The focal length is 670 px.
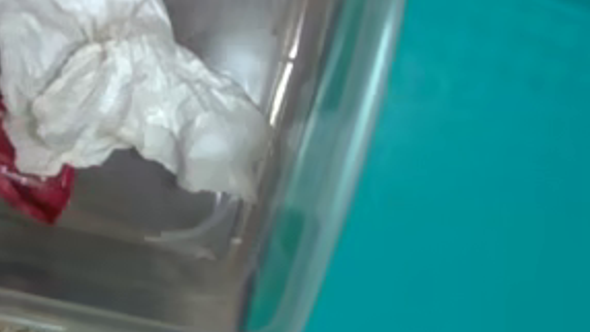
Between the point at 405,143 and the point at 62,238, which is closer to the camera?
the point at 62,238

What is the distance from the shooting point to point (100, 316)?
219mm

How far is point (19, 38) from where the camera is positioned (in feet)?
0.856

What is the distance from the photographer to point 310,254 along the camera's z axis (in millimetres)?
222

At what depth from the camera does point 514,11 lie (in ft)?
1.113

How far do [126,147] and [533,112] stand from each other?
7.95 inches

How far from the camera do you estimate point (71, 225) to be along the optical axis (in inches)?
11.94

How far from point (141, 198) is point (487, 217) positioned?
0.571ft

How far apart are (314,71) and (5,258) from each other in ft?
0.543

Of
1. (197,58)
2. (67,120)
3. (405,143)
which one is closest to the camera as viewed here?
(67,120)

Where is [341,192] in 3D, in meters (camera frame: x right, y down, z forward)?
(0.015, 0.009, 0.221)

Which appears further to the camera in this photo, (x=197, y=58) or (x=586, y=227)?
(x=586, y=227)

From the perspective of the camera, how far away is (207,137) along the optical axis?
28.5 centimetres

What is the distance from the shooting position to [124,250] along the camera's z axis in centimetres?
30.9

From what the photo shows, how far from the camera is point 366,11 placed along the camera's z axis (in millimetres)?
224

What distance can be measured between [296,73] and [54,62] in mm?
110

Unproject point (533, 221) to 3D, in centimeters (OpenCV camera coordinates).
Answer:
(12.3, 2.9, 35.1)
